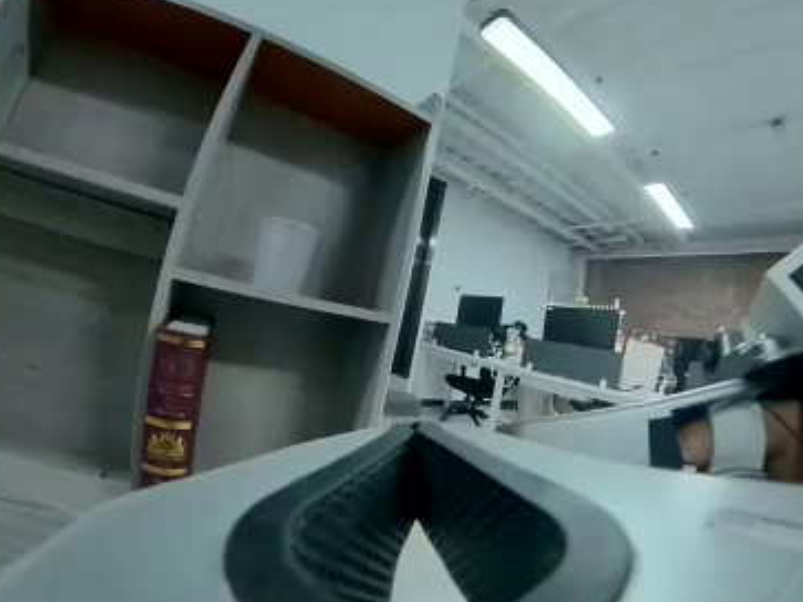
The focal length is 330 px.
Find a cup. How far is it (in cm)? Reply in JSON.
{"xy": [284, 253], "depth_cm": 34.7}
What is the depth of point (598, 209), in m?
3.98
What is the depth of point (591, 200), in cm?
381.1
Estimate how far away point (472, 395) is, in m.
3.31
